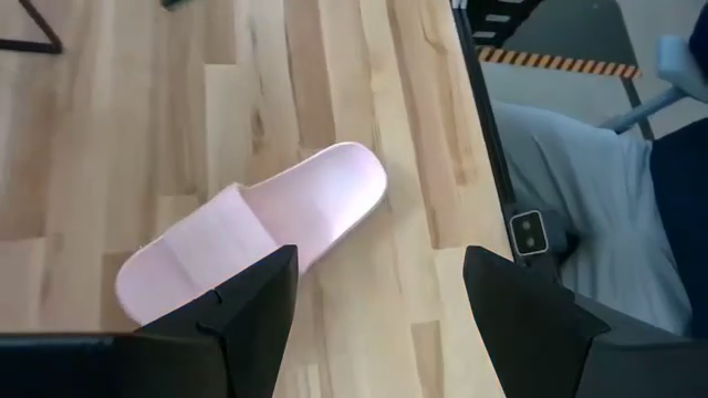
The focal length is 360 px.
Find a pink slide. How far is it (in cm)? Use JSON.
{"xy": [301, 209], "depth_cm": 31.1}
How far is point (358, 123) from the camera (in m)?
0.401
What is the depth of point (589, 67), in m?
1.703
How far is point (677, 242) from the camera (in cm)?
64.0
